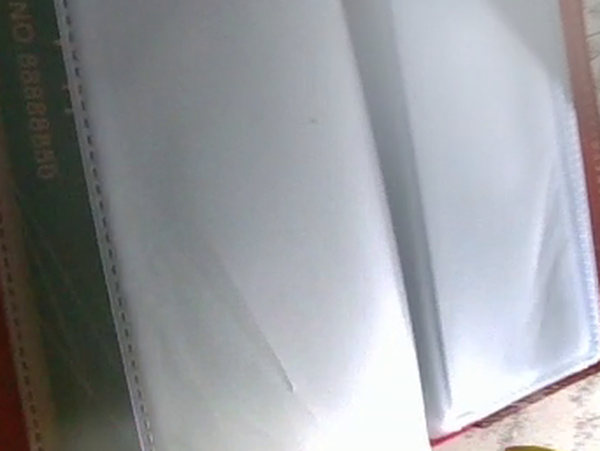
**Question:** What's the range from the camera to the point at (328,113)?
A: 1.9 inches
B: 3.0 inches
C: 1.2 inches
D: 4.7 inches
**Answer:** D

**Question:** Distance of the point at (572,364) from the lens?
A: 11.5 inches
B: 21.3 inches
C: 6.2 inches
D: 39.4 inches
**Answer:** C

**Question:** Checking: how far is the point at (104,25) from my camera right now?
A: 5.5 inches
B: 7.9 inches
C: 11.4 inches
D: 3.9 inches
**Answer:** D

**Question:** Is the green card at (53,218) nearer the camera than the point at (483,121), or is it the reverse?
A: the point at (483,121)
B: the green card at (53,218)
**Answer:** B

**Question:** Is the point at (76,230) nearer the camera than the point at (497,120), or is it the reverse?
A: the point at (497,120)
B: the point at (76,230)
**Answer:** B

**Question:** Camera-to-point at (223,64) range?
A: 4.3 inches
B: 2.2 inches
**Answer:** A

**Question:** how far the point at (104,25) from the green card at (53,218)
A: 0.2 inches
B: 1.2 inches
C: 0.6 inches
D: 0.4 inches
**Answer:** B

